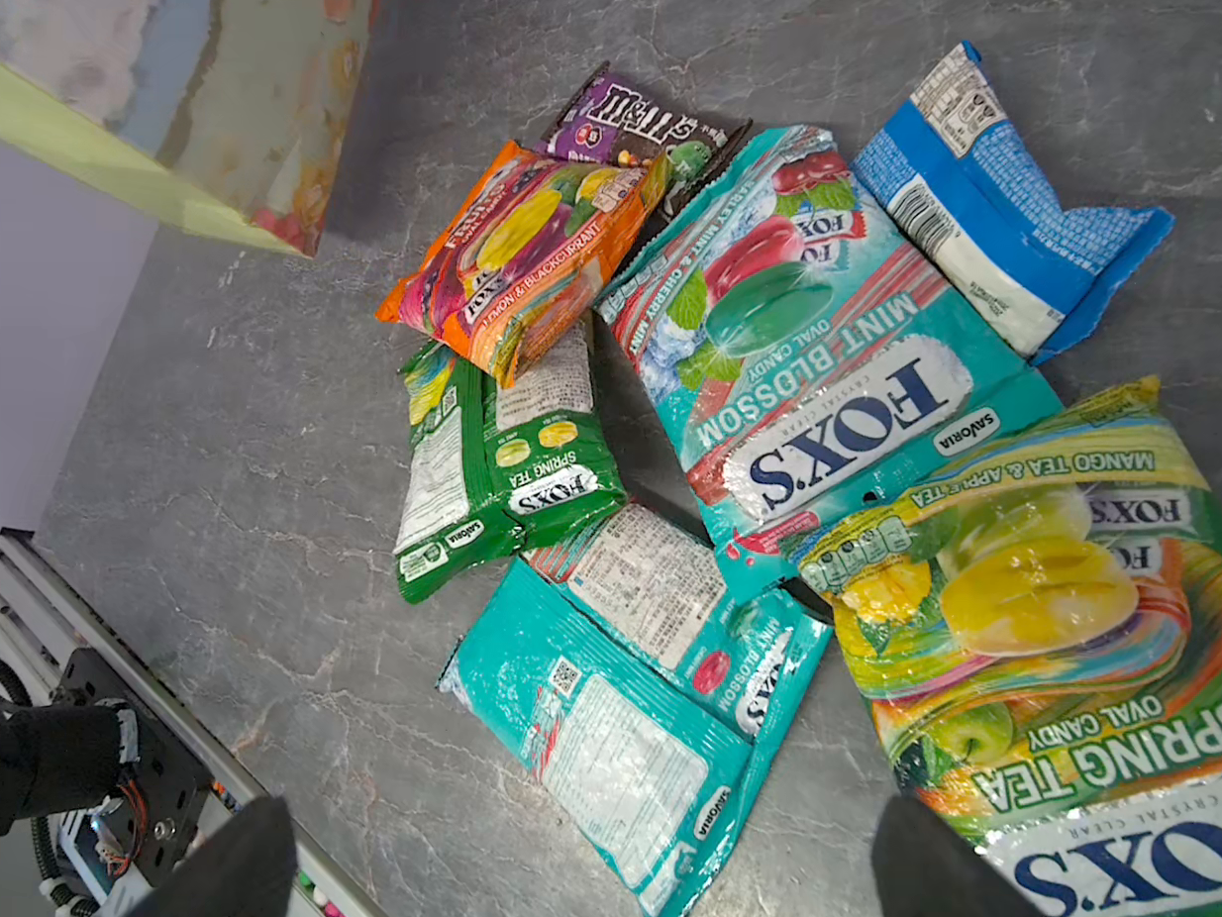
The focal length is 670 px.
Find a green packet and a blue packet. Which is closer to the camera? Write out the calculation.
Green packet: pixel (515, 469), depth ≈ 30.2 cm
Blue packet: pixel (1037, 263), depth ≈ 23.6 cm
Depths: 23.6 < 30.2
Answer: blue packet
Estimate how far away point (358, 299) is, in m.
0.462
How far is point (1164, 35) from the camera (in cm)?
26.1
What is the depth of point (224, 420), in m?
0.507
